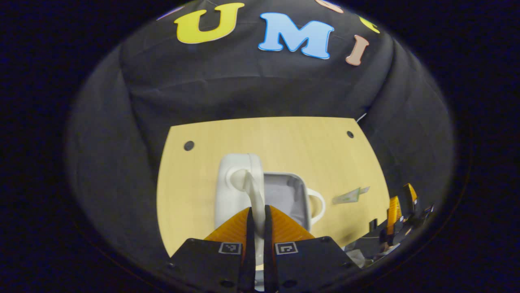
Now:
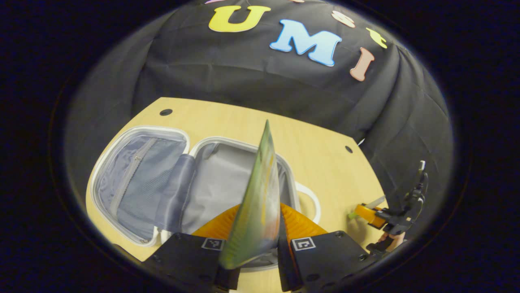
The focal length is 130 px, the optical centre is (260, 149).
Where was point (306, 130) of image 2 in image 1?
[311, 126]
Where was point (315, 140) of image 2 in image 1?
[320, 135]
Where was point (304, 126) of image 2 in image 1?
[309, 121]
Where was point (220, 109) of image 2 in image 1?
[235, 126]
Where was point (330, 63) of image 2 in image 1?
[326, 56]
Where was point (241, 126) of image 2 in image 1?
[260, 141]
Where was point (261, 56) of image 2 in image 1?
[253, 61]
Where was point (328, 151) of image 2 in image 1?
[332, 144]
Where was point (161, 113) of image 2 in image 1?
[185, 147]
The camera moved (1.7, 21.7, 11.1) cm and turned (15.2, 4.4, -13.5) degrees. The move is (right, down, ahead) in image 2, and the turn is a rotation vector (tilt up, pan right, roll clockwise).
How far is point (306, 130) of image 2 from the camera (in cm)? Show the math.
Match in image 1: (311, 126)
Lens distortion: small
Without the rotation = (311, 126) rotated by (-15.2, -4.4, 13.5) degrees = (300, 172)
Disparity in y = 172 - 130 = 42 px
Pixels from centre = 172 - 149 = 23 px
Depth = (focal length * move down - pixels from centre * move ahead) / disparity = (130 * 21.7 - 23 * 11.1) / 42 = (2821 - 255.3) / 42 = 2565.7 / 42 = 61.1 cm
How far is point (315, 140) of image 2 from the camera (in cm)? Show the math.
Match in image 1: (320, 135)
Lens distortion: too large to triangulate
Depth ≈ 57.5 cm
